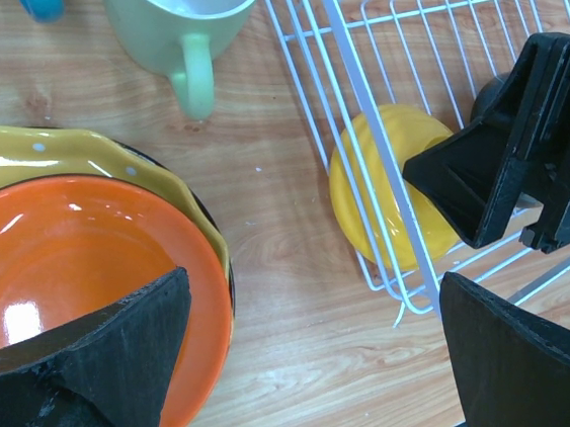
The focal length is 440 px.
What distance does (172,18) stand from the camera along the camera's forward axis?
21.2 centimetres

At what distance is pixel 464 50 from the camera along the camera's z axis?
40.5 cm

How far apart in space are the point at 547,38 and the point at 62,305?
0.255m

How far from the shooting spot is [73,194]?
23.2cm

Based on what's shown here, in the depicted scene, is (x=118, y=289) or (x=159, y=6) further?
(x=118, y=289)

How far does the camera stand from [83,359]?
0.270 ft

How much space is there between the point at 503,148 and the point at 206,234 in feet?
0.557

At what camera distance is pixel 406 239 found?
28.3 centimetres

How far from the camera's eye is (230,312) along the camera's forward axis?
0.252m

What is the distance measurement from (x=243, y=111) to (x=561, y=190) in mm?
215

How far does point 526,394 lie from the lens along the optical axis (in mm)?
83

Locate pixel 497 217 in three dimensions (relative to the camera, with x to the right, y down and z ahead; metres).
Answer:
(0.102, 0.002, 0.202)

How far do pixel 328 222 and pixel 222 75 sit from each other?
0.433 ft

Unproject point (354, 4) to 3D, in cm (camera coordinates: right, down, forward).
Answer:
(5.9, -17.4, 36.6)

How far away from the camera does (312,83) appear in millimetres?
345

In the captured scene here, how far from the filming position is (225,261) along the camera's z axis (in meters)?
0.266

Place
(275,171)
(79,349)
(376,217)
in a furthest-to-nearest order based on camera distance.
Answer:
(275,171), (376,217), (79,349)

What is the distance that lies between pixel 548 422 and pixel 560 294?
415 millimetres

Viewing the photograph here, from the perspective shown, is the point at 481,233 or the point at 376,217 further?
the point at 376,217

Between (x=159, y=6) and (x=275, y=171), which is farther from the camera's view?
(x=275, y=171)

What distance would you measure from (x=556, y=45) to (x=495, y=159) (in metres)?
0.060

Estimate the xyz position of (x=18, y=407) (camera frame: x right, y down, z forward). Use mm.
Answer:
(-39, 28, 65)

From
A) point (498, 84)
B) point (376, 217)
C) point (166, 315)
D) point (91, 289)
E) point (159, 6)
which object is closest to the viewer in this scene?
point (166, 315)
